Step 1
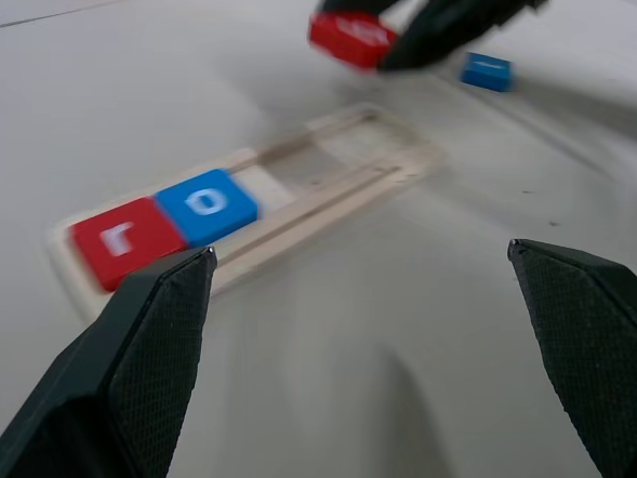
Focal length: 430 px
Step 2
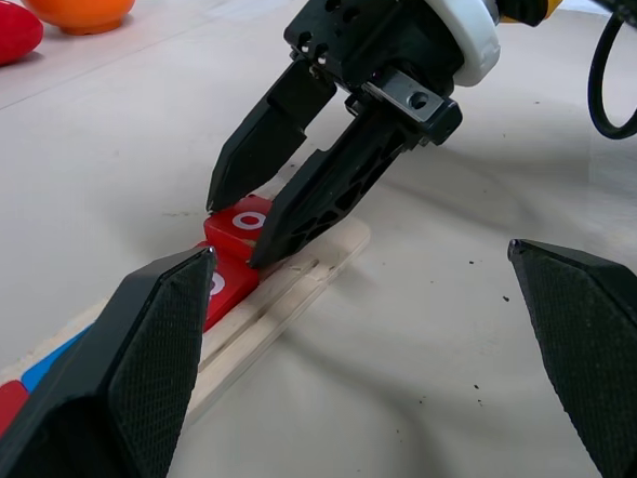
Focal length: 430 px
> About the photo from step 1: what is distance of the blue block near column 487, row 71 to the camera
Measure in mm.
About 275 mm
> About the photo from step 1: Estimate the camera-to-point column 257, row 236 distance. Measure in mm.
About 166 mm
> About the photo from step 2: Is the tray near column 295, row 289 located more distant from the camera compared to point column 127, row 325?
Yes
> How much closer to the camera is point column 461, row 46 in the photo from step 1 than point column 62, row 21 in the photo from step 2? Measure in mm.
215 mm
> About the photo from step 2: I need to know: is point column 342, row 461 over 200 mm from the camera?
No
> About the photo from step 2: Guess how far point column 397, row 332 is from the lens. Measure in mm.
About 160 mm
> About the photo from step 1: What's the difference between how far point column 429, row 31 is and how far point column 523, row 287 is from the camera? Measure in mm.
About 59 mm
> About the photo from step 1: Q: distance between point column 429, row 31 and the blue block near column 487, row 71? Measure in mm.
About 142 mm
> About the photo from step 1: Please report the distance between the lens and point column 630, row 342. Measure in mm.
About 62 mm
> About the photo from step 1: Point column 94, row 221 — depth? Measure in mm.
About 158 mm
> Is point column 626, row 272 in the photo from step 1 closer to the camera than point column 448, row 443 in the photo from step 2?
Yes
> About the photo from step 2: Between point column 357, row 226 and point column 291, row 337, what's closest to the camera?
Point column 291, row 337
